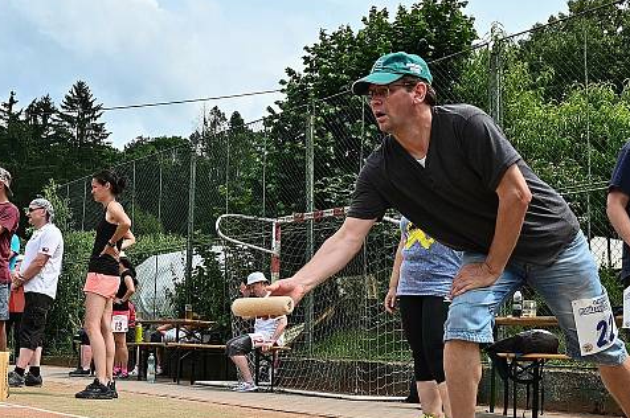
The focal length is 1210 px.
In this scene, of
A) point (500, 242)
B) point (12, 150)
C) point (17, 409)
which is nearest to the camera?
point (500, 242)

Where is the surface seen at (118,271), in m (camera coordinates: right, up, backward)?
(-1.64, -0.53, -10.09)

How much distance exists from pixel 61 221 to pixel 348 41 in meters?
9.66

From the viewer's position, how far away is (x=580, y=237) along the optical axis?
17.5ft

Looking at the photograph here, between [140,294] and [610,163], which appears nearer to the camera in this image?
[610,163]

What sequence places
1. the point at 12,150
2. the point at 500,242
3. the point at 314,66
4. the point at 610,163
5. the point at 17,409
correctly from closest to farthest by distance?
the point at 500,242 < the point at 17,409 < the point at 610,163 < the point at 314,66 < the point at 12,150

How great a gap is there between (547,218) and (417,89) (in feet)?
2.57

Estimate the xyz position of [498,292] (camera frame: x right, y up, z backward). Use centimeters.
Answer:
(77, -35, -514)

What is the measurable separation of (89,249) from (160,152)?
3.12 metres

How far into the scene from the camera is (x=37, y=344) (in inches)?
500

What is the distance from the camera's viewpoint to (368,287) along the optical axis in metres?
14.2

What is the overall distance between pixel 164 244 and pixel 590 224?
917 centimetres

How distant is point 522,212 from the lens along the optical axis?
480 centimetres

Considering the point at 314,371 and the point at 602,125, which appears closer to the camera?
the point at 602,125

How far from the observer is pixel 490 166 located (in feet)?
15.7

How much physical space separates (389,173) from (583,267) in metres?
0.93

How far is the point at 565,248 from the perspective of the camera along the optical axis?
521 centimetres

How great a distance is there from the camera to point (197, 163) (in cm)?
1796

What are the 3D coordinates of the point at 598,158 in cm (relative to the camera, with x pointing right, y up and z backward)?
(259, 47, -1107)

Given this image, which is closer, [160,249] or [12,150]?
[160,249]

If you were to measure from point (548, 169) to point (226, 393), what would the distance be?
4605 mm

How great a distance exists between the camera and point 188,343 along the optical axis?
16.7 meters

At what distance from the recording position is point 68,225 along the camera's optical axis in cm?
2332
